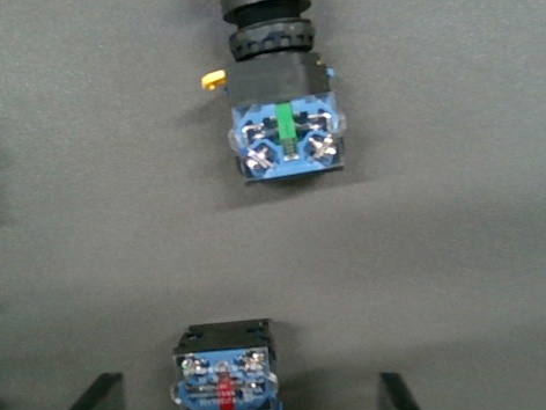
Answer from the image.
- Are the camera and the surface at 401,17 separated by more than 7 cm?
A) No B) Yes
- B
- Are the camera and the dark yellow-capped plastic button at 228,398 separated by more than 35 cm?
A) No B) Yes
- A
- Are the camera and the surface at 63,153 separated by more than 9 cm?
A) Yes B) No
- A
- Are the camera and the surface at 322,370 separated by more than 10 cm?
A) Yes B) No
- A
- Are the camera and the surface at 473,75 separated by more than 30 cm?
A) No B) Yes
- A
